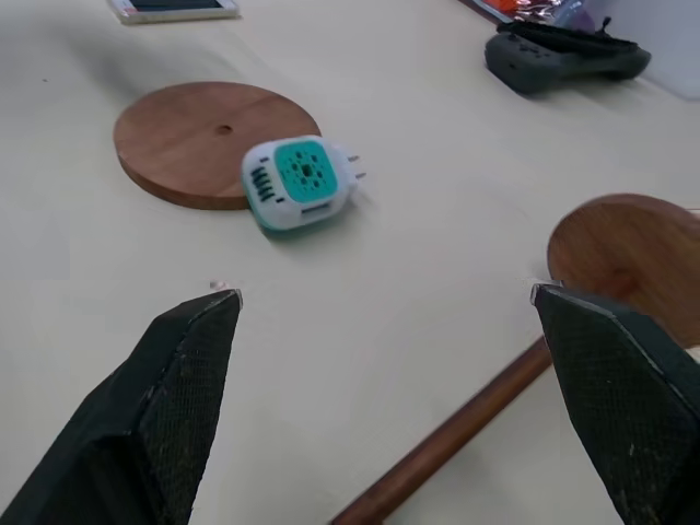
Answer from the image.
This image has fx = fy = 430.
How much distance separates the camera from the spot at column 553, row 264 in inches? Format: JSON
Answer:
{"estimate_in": 9.6}
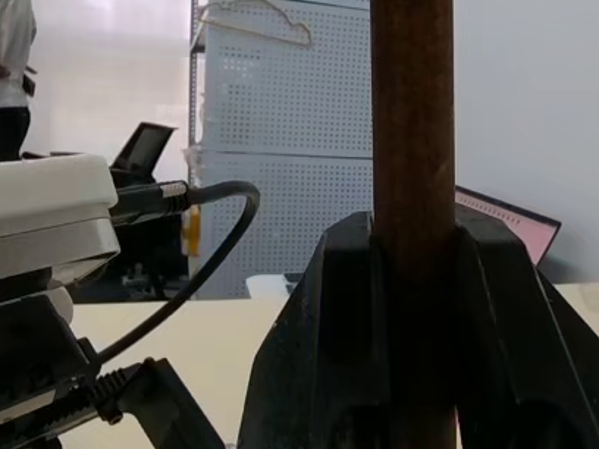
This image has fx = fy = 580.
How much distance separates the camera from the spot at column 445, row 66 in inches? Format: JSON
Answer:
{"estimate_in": 3.2}
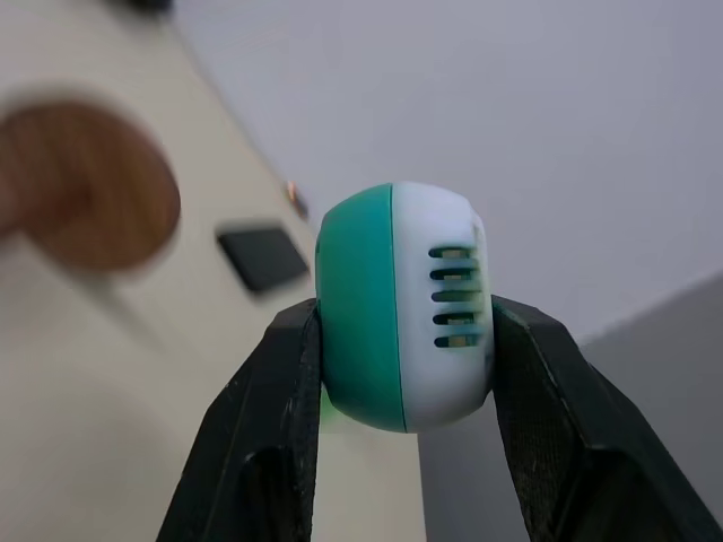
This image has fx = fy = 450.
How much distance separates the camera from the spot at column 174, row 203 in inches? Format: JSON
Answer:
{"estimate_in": 7.6}
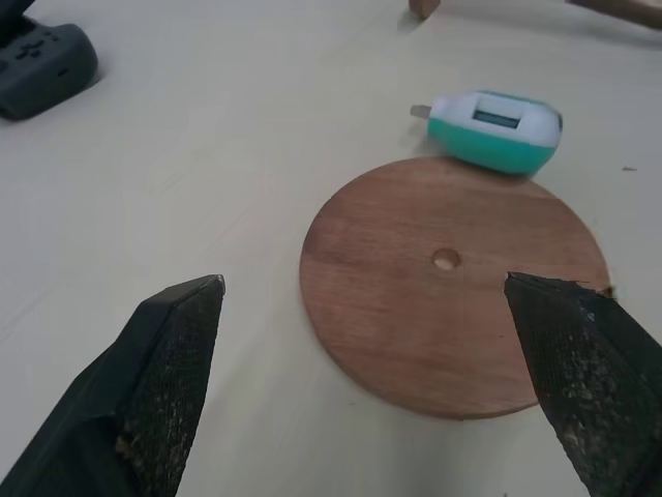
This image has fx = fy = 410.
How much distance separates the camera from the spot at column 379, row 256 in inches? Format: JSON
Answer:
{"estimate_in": 7.8}
